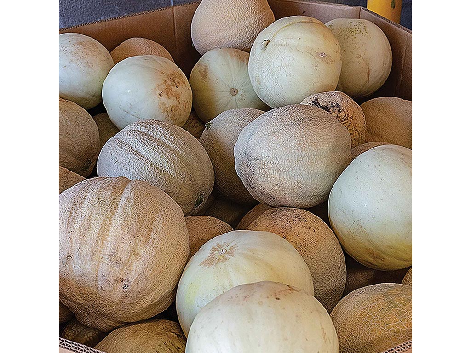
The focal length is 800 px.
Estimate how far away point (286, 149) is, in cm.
109.9
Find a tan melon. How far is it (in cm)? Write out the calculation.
Pixel: (119, 251)
Edges: (112, 328), (122, 177)
Span in the image = sqrt((122 - 112)**2 + (328 - 177)**2) = 151 px
Actual span ~ 18.0 cm
Distance = focal length * actual span / span in the image = 800 * 18.0 / 151 = 95.4 cm
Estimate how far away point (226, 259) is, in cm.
92.4
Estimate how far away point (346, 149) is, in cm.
113.1
